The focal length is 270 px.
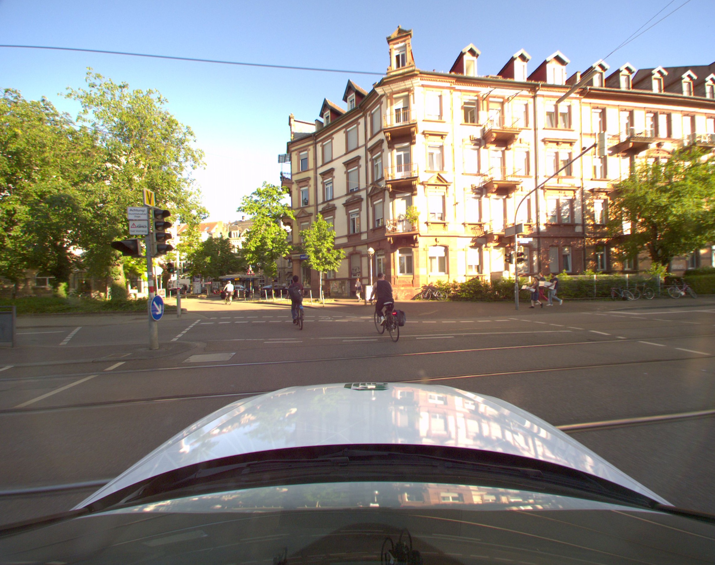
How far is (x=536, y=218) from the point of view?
2036 centimetres

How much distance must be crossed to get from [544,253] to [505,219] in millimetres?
3972

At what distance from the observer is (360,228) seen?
22.7 meters

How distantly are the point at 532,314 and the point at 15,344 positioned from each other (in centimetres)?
1766

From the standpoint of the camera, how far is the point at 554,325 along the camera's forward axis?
8.84 metres

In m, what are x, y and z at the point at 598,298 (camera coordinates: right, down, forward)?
(14.16, 1.06, 16.04)

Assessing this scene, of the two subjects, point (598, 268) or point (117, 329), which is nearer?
point (117, 329)

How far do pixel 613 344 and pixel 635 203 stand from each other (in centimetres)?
1662

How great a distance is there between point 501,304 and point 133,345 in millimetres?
16721

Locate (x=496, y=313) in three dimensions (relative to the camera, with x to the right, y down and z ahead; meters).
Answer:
(6.55, 1.55, 13.07)

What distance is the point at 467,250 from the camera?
1946 centimetres

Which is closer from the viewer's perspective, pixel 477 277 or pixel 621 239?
pixel 477 277

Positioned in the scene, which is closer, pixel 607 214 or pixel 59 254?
pixel 59 254

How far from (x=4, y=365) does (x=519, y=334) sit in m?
11.5

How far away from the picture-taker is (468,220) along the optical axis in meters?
19.7

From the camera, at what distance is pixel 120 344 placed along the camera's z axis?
6.84m

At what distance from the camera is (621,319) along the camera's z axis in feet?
33.2

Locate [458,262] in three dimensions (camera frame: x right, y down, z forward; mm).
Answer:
(6876, -1314, 19247)

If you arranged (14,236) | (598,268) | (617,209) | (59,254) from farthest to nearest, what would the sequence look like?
(598,268) → (617,209) → (59,254) → (14,236)

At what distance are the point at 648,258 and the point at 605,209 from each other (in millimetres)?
5100

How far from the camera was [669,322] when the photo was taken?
8.92 m

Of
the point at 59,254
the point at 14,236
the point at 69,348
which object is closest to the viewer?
the point at 69,348

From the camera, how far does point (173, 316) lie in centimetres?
1383
